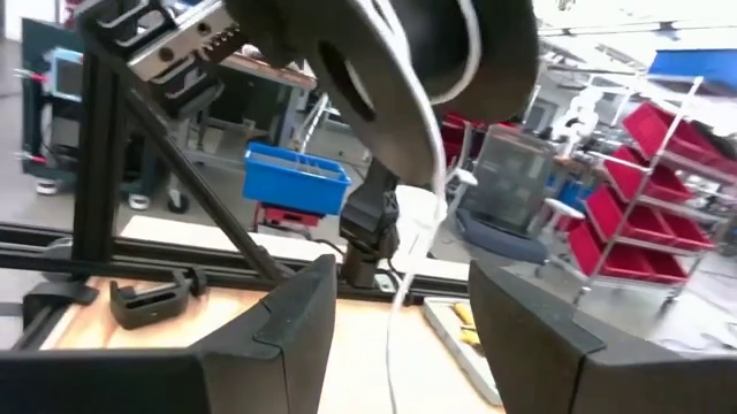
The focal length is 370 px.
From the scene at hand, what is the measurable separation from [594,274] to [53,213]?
342.7 cm

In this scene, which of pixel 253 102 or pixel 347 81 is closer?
pixel 347 81

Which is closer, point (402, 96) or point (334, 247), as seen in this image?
point (402, 96)

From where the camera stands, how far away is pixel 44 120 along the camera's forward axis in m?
1.916

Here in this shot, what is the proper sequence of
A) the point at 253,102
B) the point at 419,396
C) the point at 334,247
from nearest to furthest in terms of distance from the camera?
the point at 419,396 → the point at 334,247 → the point at 253,102

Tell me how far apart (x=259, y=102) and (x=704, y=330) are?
161.98 inches

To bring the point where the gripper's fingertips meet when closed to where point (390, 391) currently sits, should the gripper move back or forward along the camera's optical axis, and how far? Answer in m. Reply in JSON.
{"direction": "forward", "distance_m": 0.318}

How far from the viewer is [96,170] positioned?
410 millimetres

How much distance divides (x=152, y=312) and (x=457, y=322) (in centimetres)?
41.3

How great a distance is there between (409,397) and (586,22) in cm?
507.2

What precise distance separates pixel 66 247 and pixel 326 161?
1768 millimetres

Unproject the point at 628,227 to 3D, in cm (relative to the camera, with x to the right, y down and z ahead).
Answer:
(187.4, 13.1, 268.9)

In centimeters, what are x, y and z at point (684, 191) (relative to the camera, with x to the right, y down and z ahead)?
(234.1, -13.2, 275.1)

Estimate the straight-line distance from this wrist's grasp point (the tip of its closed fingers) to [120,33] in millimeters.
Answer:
158

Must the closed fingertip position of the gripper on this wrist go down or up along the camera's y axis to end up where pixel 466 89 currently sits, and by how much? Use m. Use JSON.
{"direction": "up", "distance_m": 0.053}

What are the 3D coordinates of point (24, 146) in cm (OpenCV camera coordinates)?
(-177.5, -32.1, 189.8)

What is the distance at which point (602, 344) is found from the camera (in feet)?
0.193

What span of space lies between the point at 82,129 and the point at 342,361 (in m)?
0.390

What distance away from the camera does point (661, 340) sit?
8.811 ft

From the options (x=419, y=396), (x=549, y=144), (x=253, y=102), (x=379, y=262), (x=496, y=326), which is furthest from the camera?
(x=253, y=102)

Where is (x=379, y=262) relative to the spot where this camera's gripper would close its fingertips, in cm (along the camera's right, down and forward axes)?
(0.4, 6.7, 48.4)

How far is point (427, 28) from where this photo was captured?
9.5cm

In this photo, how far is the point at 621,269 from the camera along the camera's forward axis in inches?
111.38

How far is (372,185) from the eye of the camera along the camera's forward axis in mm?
539

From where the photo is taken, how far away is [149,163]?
2.115m

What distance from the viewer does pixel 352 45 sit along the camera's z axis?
0.293 feet
